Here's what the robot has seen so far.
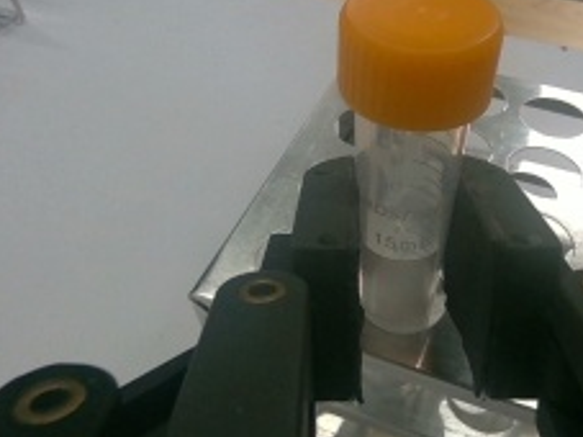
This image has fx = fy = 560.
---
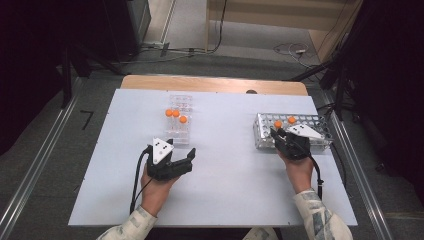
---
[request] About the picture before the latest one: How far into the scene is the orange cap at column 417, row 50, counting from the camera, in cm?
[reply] ~5.9 cm
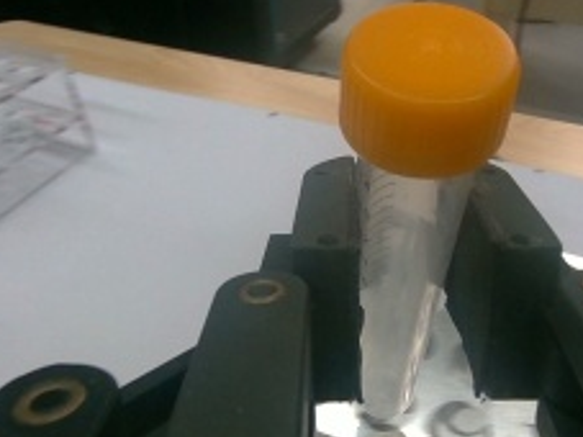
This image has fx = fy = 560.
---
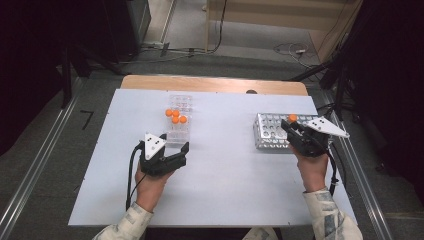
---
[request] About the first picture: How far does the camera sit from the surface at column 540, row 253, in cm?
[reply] ~7.2 cm
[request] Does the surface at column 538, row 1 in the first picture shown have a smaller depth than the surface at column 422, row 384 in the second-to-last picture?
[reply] no
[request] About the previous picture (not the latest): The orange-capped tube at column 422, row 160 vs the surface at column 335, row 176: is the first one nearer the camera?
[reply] yes
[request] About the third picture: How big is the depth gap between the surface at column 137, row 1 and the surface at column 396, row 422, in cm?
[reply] ~131.3 cm
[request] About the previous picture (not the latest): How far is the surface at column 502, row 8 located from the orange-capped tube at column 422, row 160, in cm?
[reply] ~152.1 cm
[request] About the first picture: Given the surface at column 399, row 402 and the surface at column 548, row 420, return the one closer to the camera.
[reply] the surface at column 548, row 420
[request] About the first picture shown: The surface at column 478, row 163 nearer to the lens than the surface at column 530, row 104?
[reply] yes
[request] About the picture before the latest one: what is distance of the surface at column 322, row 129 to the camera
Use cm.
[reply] ~41.5 cm
